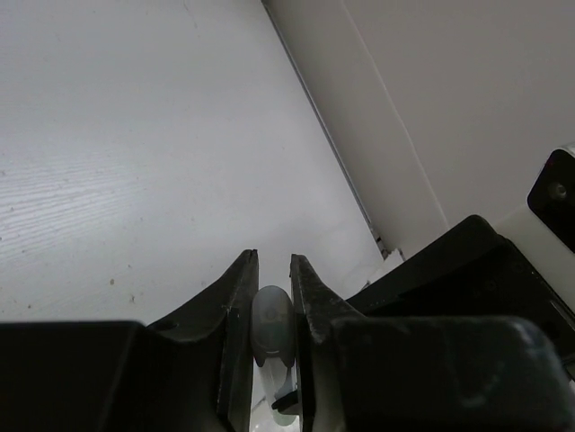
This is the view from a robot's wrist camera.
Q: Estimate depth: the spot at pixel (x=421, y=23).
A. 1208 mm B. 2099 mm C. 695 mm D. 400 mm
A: C
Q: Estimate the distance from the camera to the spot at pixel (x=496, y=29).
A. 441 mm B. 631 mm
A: B
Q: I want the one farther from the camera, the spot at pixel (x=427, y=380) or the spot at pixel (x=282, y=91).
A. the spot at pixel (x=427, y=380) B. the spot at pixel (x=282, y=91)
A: B
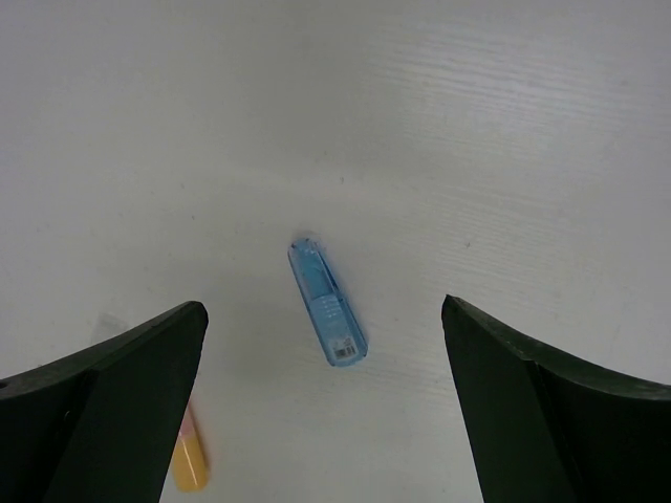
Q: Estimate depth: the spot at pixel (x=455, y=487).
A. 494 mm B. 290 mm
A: B
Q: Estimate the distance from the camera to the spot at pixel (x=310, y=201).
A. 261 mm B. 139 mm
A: A
